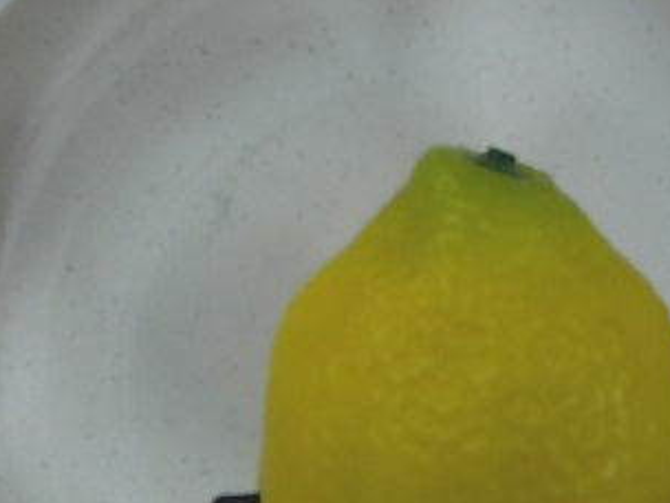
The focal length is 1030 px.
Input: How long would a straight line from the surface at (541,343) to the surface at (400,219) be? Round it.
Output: 1 in
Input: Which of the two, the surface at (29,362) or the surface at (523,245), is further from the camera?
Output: the surface at (29,362)
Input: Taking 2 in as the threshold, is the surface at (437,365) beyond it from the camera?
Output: yes
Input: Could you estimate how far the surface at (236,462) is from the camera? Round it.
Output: 8 in
